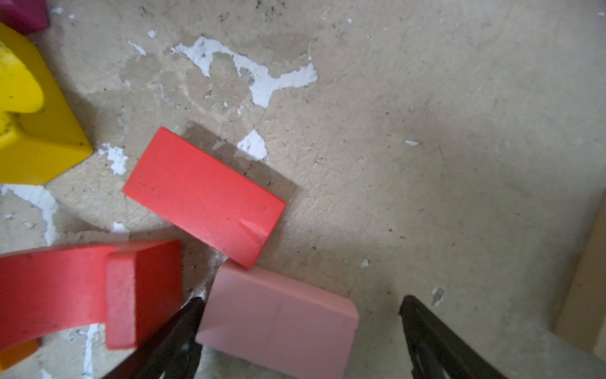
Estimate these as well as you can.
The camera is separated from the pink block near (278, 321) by 8.6 cm.
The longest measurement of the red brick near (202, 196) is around 6.0 cm.
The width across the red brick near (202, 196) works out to 3.0 cm.
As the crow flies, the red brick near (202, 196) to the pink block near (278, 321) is 5.6 cm.
